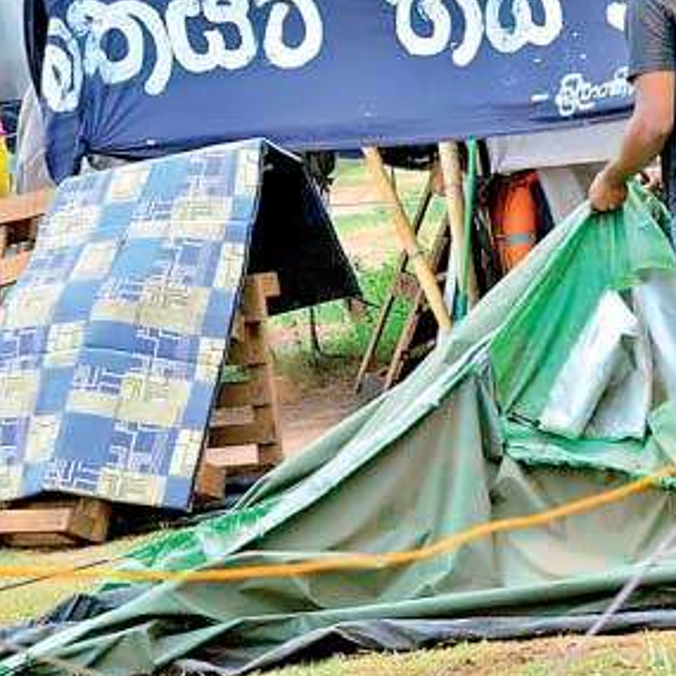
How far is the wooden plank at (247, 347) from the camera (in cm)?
1797.0
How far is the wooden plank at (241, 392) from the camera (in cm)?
1805.7
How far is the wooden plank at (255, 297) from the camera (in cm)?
1798.4
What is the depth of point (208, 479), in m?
17.098
